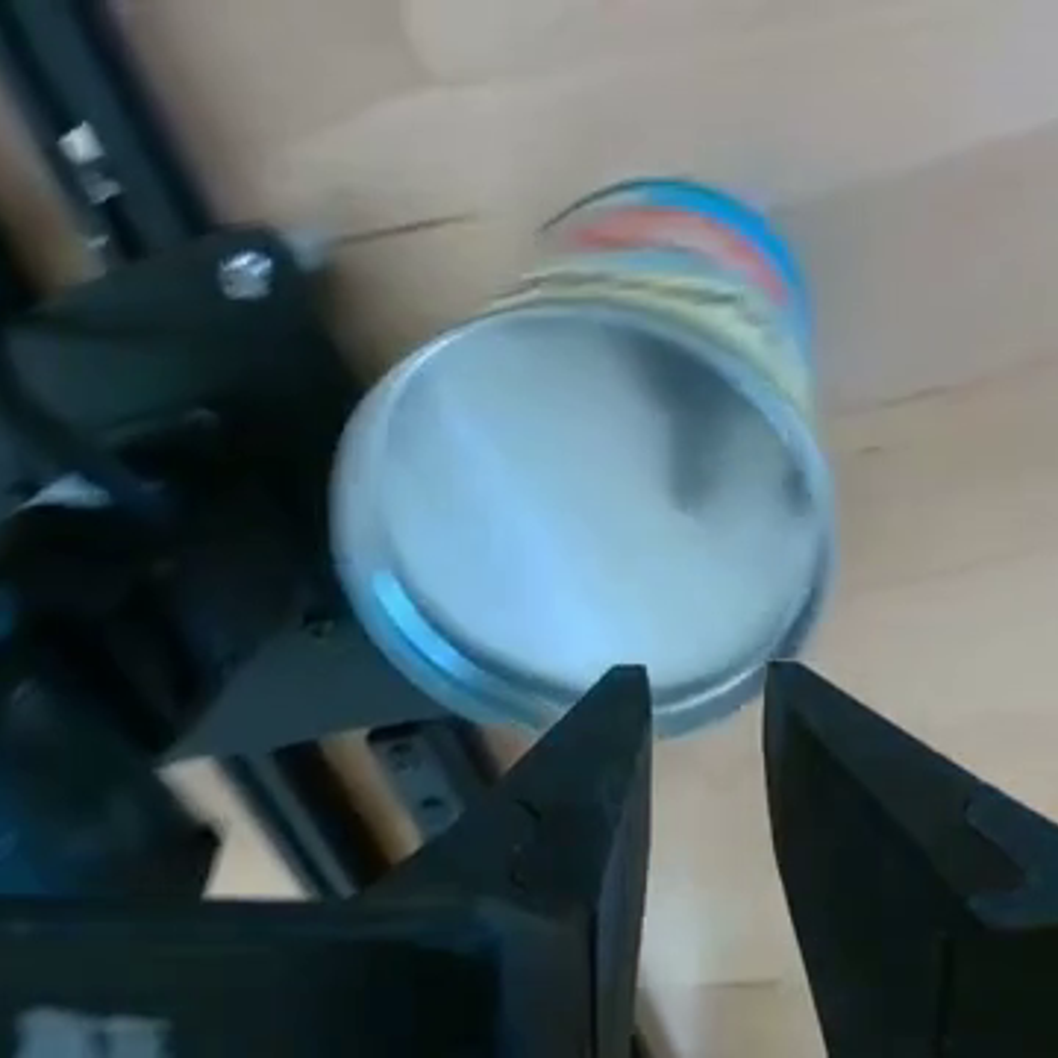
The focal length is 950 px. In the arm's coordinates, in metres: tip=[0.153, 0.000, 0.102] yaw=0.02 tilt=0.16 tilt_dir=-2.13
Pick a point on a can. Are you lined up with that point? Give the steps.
Can: at (536, 533)
Spot straight below the gripper: (698, 590)
Error right in the picture: about -0.023 m
Error up in the picture: about 0.007 m
Picture right, in the arm's axes = (cos(yaw), sin(yaw)) = (cos(0.02), sin(0.02)) = (1.000, 0.020)
Picture up, in the arm's axes = (-sin(yaw), cos(yaw)) = (-0.020, 1.000)
Move = error right * picture right + error up * picture up = -0.023 * (1.000, 0.020) + 0.007 * (-0.020, 1.000) = (-0.023, 0.007) m
Goal = tip + move = (0.153, 0.000) + (-0.023, 0.007) = (0.130, 0.007) m
Length of the move = sqrt((-0.023)^2 + 0.007^2) = 0.024 m
Lined up (within 0.02 m)? 0.024 >= 0.02, so no
